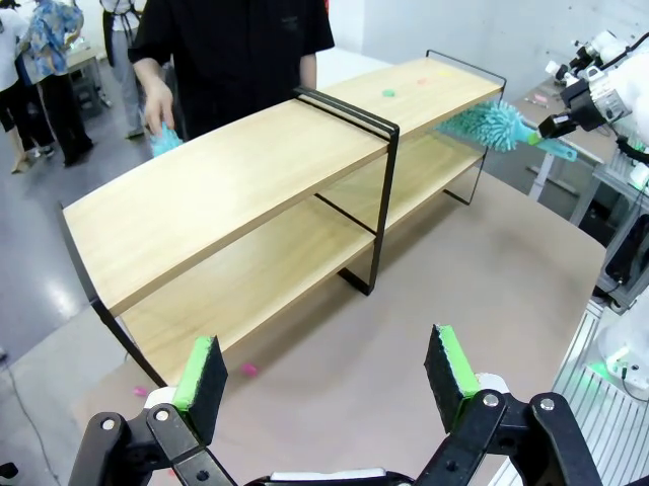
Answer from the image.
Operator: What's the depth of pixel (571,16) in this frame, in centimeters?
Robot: 205.3 centimeters
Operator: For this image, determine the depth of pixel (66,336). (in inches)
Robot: 59.2 inches
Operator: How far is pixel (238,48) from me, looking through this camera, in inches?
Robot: 29.9 inches
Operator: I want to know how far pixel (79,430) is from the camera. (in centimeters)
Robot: 120.3 centimeters
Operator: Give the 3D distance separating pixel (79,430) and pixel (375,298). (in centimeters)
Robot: 144.2 centimeters
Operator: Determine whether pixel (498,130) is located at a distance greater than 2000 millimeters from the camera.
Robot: no
